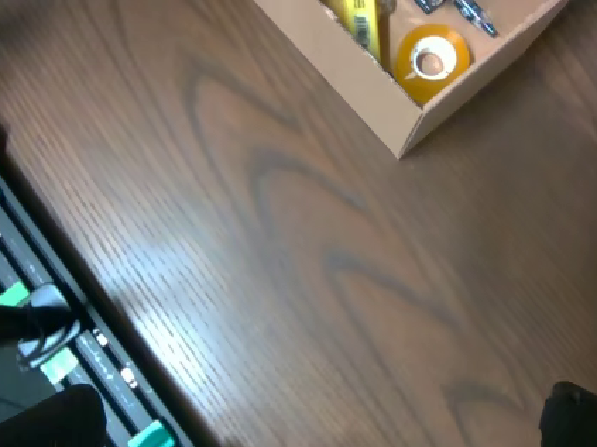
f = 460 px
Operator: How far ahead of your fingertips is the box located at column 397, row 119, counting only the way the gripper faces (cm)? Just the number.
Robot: 23.9
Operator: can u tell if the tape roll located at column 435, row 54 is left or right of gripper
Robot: right
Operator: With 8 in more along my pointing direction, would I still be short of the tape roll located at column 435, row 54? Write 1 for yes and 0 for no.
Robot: 1
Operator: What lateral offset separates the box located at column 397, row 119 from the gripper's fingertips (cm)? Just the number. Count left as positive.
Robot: -5.2
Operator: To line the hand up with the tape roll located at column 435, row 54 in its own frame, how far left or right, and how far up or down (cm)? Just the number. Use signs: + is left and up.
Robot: -9.0, 6.4
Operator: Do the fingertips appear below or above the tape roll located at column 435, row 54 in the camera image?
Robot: below
